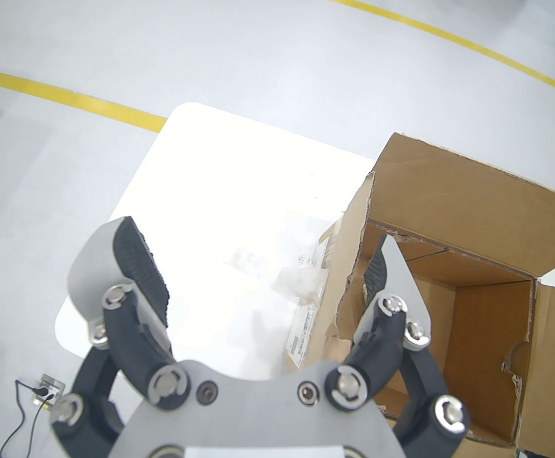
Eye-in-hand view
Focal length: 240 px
Between the table at (210,209) and the spot at (515,143), the more distant from the lens is the spot at (515,143).
The spot at (217,67) is farther from the camera than the spot at (249,127) by 2.6 ft.
The spot at (404,122) has a depth from the camera of 4.5 ft.
From the camera's viewpoint, the farther of the spot at (59,264) and the spot at (439,102) is the spot at (439,102).
Straight-line distance, the spot at (439,102) to the table at (210,209): 5.4 ft.
The real-world distance between the spot at (249,127) and the spot at (240,4) is approximately 5.3 ft.
The spot at (240,4) sits 5.0 ft from the camera.
